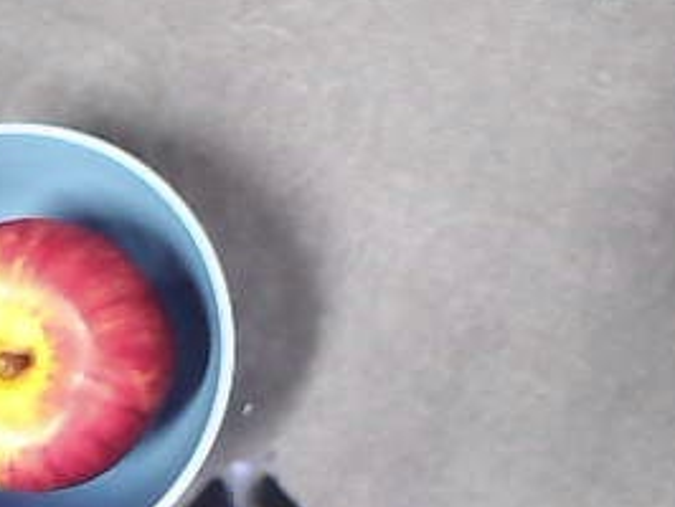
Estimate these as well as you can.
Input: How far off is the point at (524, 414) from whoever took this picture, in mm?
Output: 344 millimeters
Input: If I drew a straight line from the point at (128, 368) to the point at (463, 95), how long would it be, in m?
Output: 0.141 meters
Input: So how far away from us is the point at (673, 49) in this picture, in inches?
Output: 14.2 inches
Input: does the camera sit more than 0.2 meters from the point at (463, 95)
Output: Yes
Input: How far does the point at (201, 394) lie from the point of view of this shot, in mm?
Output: 324 millimeters
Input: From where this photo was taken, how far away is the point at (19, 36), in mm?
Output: 363 millimeters
